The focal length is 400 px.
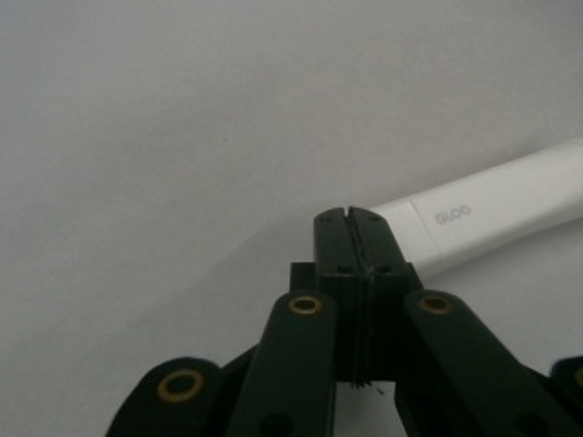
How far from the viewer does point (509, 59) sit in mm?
165

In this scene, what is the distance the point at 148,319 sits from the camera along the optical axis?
103 mm

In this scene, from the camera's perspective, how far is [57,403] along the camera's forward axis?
0.092 m

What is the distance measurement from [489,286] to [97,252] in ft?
0.372

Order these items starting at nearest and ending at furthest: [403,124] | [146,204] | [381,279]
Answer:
[381,279]
[146,204]
[403,124]

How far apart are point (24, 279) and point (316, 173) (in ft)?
0.286

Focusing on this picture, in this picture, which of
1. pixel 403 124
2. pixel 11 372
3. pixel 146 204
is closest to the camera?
pixel 11 372

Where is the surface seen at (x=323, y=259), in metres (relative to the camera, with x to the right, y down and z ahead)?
(0.007, 0.008, 0.080)

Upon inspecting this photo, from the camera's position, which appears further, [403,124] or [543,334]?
[403,124]

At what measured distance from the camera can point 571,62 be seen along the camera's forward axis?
168 millimetres

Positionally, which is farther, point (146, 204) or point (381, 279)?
point (146, 204)

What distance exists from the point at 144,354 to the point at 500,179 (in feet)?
0.358

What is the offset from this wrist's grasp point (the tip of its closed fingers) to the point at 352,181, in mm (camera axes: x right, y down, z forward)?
(6, -19, 17)

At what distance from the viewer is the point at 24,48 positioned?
0.470 ft

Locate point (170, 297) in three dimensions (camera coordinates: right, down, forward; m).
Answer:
(-0.032, 0.021, 0.106)

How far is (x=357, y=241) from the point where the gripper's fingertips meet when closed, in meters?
0.026

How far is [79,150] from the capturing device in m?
0.125

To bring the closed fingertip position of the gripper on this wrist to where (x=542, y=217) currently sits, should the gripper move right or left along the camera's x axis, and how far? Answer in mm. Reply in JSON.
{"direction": "right", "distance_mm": 58}

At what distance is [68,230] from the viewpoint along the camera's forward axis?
112mm

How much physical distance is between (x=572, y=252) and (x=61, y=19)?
0.201 m

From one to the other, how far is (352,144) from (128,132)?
0.074 m

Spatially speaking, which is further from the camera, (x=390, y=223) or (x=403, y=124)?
(x=403, y=124)

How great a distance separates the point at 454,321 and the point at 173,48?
0.138m

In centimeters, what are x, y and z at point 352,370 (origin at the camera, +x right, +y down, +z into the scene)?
(1.2, 3.0, 7.7)

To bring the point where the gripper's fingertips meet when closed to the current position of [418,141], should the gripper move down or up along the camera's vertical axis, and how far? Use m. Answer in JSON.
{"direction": "up", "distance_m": 0.034}

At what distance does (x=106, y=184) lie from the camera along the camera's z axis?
0.120m

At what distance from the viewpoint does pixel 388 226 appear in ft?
0.294
